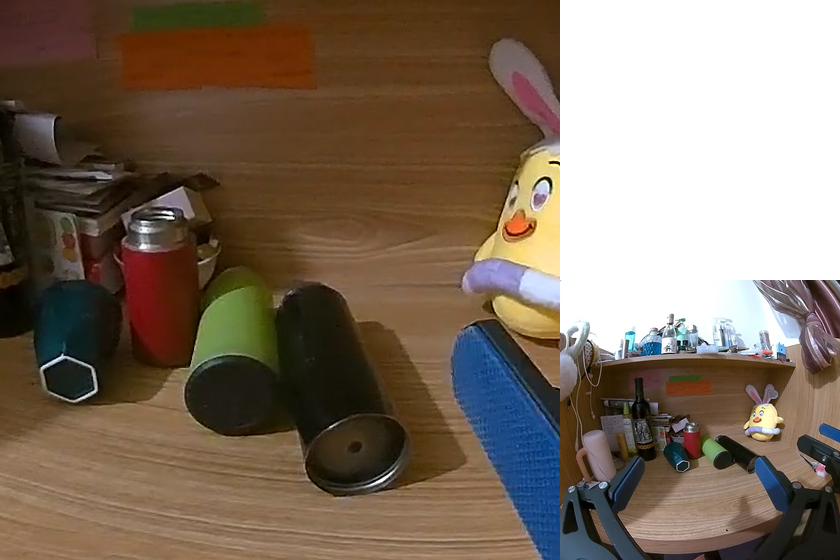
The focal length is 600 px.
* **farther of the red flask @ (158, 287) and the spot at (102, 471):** The red flask @ (158, 287).
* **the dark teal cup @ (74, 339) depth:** 42.3 cm.
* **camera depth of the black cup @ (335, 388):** 35.9 cm.
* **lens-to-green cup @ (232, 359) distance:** 38.7 cm.
